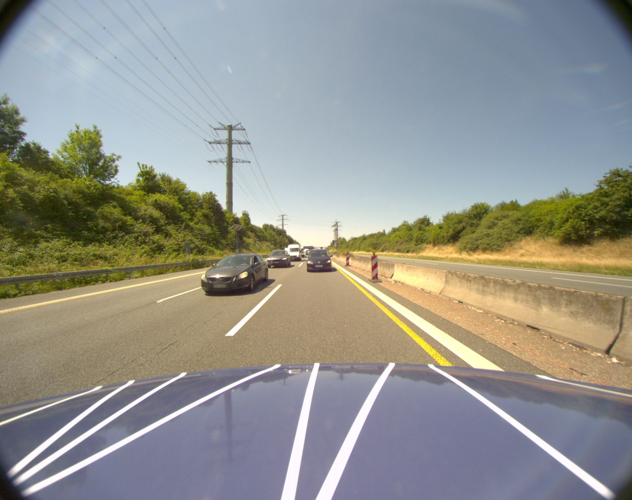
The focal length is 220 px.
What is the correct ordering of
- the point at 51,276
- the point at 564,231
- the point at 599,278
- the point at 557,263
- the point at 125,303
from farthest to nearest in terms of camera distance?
the point at 564,231
the point at 557,263
the point at 599,278
the point at 51,276
the point at 125,303

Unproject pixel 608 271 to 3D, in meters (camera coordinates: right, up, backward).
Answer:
(20.98, -1.38, -15.98)

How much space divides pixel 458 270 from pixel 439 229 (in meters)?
37.3

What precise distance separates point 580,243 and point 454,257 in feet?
42.1

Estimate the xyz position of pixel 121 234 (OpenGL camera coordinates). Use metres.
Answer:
(-17.31, 1.55, -19.60)

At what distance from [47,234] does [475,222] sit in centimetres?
5200

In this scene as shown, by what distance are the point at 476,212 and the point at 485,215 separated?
145 cm

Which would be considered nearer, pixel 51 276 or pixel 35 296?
pixel 35 296

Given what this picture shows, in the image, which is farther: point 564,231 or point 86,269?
point 564,231

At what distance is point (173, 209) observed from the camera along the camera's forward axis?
29977 mm

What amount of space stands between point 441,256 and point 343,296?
3586cm

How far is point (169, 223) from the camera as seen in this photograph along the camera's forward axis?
28.7 m

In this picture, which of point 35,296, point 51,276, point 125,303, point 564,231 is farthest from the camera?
point 564,231

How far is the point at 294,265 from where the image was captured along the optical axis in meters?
24.5

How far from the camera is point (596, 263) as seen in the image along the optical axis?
17021 millimetres

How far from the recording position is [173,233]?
26.5 m

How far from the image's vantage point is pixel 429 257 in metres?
41.2

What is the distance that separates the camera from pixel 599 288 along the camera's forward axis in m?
9.96

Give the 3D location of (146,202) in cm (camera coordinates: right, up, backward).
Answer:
(-2246, 657, -2928)

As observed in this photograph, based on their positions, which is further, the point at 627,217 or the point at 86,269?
the point at 627,217

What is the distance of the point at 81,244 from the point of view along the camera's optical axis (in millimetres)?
15423

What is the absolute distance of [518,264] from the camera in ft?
74.9

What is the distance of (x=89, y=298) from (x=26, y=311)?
72.9 inches
